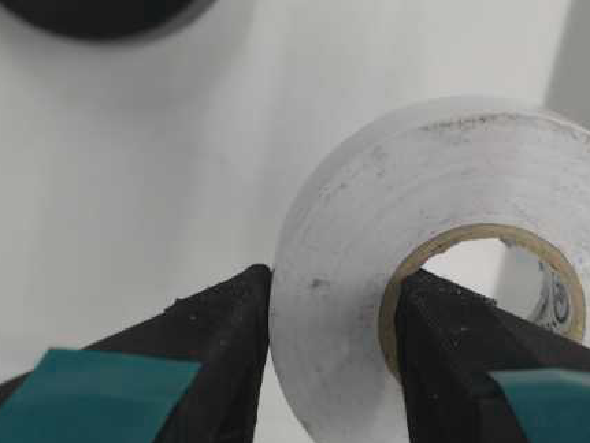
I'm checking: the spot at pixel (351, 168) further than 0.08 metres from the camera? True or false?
true
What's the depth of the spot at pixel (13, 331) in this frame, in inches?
8.8 inches
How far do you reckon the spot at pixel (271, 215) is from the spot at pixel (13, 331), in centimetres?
7.3 centimetres
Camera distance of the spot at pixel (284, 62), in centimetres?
21.4 centimetres
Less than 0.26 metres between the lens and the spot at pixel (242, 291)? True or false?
true
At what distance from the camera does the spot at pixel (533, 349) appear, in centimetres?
10.1 centimetres
